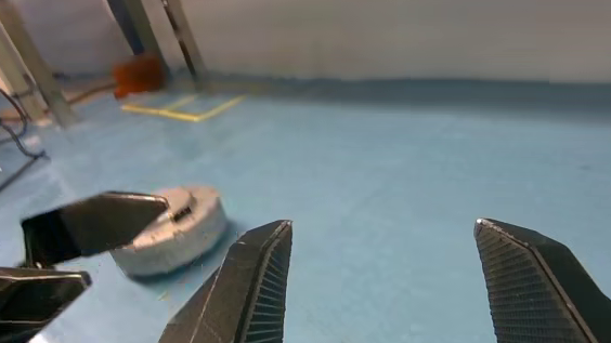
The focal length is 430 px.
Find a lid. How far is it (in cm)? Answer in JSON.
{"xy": [181, 212], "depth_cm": 35.1}
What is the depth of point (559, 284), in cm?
7.1
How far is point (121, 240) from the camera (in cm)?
21.1
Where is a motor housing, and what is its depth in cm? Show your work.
Pixel: (172, 235)
Opposite edges: (142, 277), (209, 187)
Apparent size = sqrt((209 - 142)^2 + (277 - 187)^2) = 112 px
True size ≈ 9.3 cm
Distance from the camera = focal length * true size / apparent size = 430 * 9.3 / 112 = 35.7 cm
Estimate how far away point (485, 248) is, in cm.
9.8
